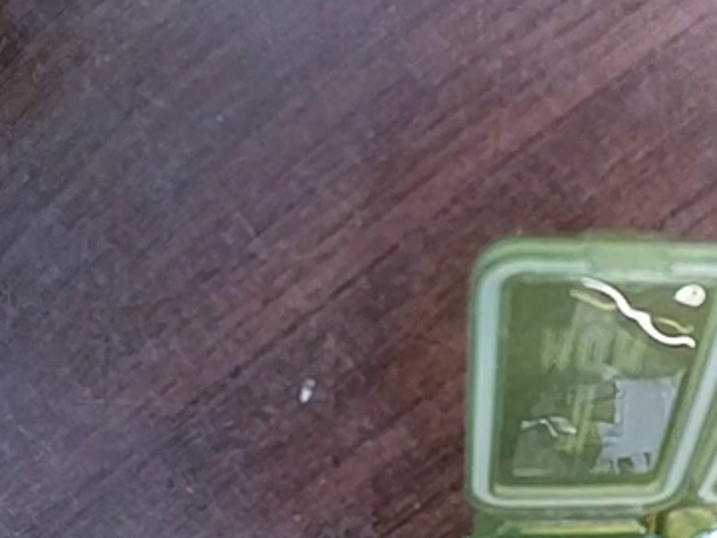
Prompt: For this image, determine the depth of point <648, 421>.
A. 3 in B. 4 in
Response: A

Prompt: How far is point <138, 386> from me, looking through this camera?
A. 2 in B. 4 in
Response: B

Prompt: In this picture, how far from the camera is point <708, 24>? Roughly is fine.
Response: 4 in

Prompt: Say the depth of point <50, 507>.
A. 5 in B. 2 in C. 1 in D. 9 in
Response: A

Prompt: Give me the direct distance from point <539, 366> to point <138, 386>.
A. 12 in B. 3 in C. 6 in
Response: B

Prompt: Checking: how far is point <245, 32> from my camera right now?
A. 2 in B. 4 in C. 1 in
Response: B

